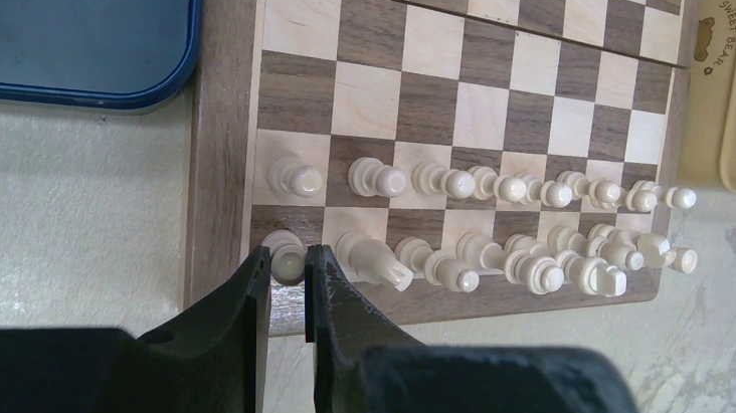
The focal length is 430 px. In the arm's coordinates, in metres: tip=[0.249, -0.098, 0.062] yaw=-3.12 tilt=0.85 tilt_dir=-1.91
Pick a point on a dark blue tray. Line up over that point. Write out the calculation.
Dark blue tray: pixel (50, 20)
Spot straight below the gripper: (296, 256)
Offset right in the image ≈ -0.079 m
Offset up in the image ≈ 0.083 m
Image right, in the arm's axes = (cos(yaw), sin(yaw)) = (cos(-3.12), sin(-3.12)) = (-1.000, -0.022)
Image up, in the arm's axes = (-sin(yaw), cos(yaw)) = (0.022, -1.000)
Move = offset right × image right + offset up × image up = -0.079 × (-1.000, -0.022) + 0.083 × (0.022, -1.000) = (0.081, -0.081) m
New position = tip + move = (0.249, -0.098) + (0.081, -0.081) = (0.330, -0.179) m
Length of the move = √(0.081² + (-0.081)²) = 0.115 m
Lined up before moving (within 0.02 m)? 0.115 ≥ 0.02, so no
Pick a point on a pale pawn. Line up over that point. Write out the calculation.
Pale pawn: pixel (376, 179)
Spot straight below the gripper: (296, 256)
Offset right in the image ≈ 0.034 m
Offset up in the image ≈ 0.025 m
Image right, in the arm's axes = (cos(yaw), sin(yaw)) = (cos(-3.12), sin(-3.12)) = (-1.000, -0.022)
Image up, in the arm's axes = (-sin(yaw), cos(yaw)) = (0.022, -1.000)
Move = offset right × image right + offset up × image up = 0.034 × (-1.000, -0.022) + 0.025 × (0.022, -1.000) = (-0.033, -0.026) m
New position = tip + move = (0.249, -0.098) + (-0.033, -0.026) = (0.216, -0.124) m
Length of the move = √((-0.033)² + (-0.026)²) = 0.042 m
Lined up before moving (within 0.02 m)? 0.042 ≥ 0.02, so no
